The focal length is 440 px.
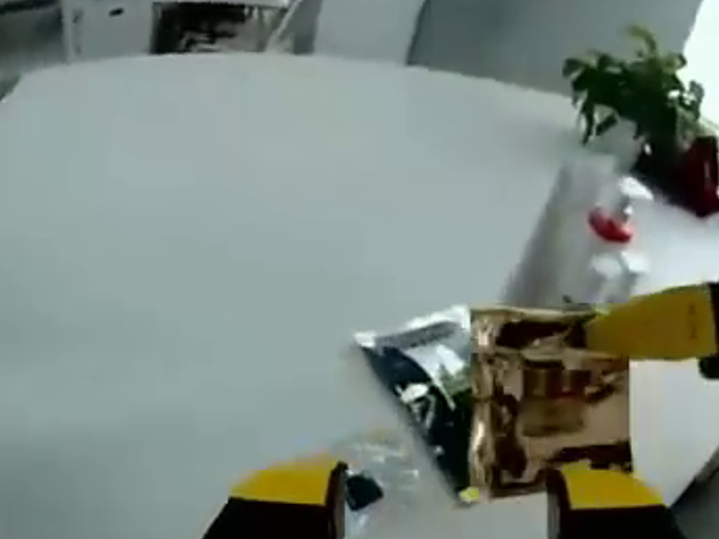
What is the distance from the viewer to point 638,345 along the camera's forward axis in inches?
4.95

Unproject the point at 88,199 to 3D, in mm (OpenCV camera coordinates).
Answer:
(-312, -77, 432)

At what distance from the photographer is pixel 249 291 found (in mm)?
378

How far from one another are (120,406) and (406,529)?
0.206 metres

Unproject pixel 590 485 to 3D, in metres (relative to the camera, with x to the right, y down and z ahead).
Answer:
(0.048, 0.048, 0.078)

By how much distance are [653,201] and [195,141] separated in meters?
0.923

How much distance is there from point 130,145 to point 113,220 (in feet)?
0.600

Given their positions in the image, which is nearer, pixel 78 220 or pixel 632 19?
pixel 78 220

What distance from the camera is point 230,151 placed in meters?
0.572

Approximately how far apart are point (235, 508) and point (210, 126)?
2.075 ft

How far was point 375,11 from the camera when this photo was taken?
8.542 feet

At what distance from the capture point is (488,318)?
13.9 cm

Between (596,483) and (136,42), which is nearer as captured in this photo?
(596,483)

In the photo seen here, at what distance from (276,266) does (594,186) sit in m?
0.284

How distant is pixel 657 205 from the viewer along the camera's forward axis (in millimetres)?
806

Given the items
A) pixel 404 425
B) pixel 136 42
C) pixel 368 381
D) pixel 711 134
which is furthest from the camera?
pixel 136 42

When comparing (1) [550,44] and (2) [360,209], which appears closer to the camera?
(2) [360,209]

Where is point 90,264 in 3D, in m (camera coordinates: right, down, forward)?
(-0.254, -0.005, 0.360)

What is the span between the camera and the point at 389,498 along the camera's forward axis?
10.02 inches

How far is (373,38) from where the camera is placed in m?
2.748

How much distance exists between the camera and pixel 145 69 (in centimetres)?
80.2

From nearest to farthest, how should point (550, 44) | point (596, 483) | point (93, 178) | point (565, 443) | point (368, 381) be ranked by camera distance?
point (596, 483) < point (565, 443) < point (368, 381) < point (93, 178) < point (550, 44)

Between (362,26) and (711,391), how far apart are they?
2.912 meters
